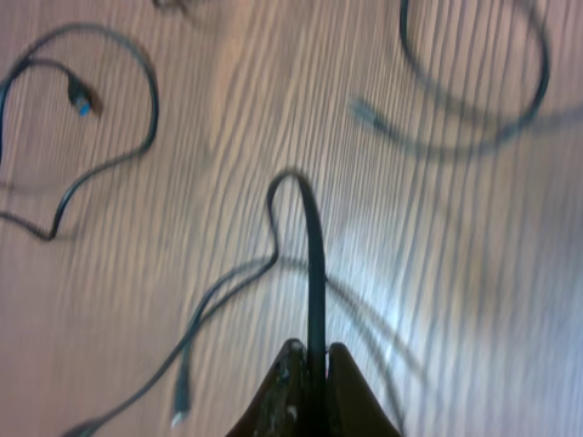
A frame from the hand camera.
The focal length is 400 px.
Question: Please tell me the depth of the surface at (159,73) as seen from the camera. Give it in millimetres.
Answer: approx. 353 millimetres

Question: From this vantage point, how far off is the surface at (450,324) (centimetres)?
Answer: approx. 25.7 centimetres

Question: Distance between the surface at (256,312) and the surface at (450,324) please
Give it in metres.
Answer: approx. 0.141 metres

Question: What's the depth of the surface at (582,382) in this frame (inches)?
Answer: approx. 9.0 inches

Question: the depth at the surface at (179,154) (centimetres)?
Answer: approx. 33.9 centimetres

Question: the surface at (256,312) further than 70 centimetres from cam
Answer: no

